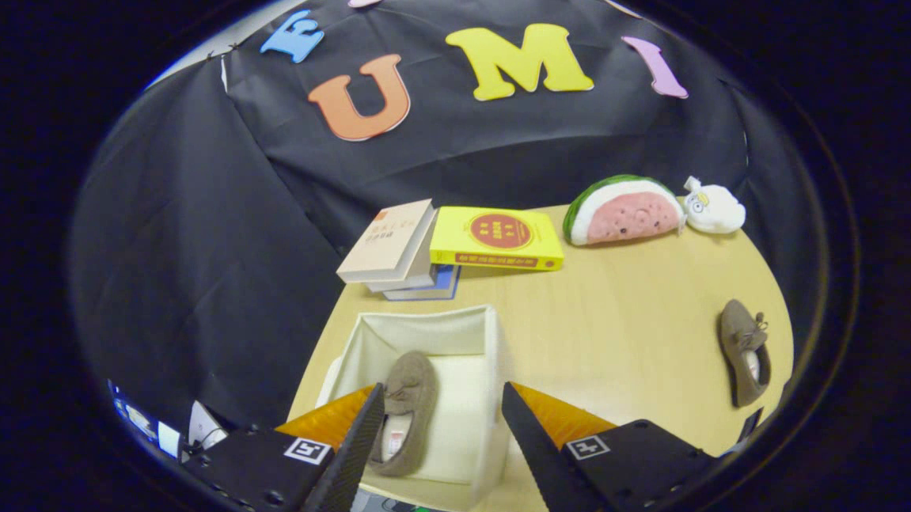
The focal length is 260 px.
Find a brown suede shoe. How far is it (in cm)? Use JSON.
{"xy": [411, 384], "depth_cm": 34.1}
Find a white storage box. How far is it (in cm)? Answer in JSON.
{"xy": [461, 339], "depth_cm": 34.1}
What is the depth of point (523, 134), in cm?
61.0
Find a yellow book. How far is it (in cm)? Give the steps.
Pixel: (485, 237)
Endpoints: (433, 234), (560, 242)
Size in pixels = √((560 - 433)² + (242 - 234)²) = 127 px
Actual size ≈ 26.8 cm
Distance from the camera = focal length · actual size / size in pixels = 260 · 26.8 / 127 = 54.9 cm
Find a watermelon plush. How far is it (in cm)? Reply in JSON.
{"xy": [626, 208], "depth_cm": 41.2}
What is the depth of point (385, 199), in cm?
83.7
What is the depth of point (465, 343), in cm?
35.0
